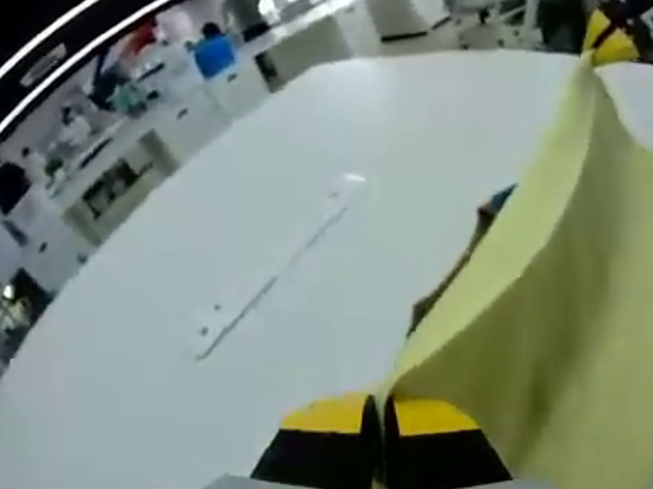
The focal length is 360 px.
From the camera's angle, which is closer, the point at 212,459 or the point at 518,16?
the point at 212,459

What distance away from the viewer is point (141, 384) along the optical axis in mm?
364

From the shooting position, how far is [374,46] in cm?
270.9

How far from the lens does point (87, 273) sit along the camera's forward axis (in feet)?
2.282

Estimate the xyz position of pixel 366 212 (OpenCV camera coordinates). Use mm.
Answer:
(44, -36, 398)

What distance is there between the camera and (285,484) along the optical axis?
0.064 meters

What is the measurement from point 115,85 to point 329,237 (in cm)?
580.0

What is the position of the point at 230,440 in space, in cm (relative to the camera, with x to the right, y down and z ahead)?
(-8.7, 16.6, 26.7)

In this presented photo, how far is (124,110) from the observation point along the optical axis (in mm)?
4281

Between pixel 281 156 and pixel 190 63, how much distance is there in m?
1.895

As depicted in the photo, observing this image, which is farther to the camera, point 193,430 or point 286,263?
point 286,263

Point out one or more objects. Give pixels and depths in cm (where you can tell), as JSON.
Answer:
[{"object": "faint marked strip", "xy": [269, 276], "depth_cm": 39.1}, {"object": "garment", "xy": [591, 302]}, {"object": "white table", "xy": [159, 352], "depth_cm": 38.8}]

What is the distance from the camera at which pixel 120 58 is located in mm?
4379

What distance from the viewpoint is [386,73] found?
0.698 meters

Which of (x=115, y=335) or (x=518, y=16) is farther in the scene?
(x=518, y=16)

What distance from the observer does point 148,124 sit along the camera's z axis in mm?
2037

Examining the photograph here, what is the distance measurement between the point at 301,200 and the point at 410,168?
147 mm

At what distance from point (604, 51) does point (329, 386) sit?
363 millimetres
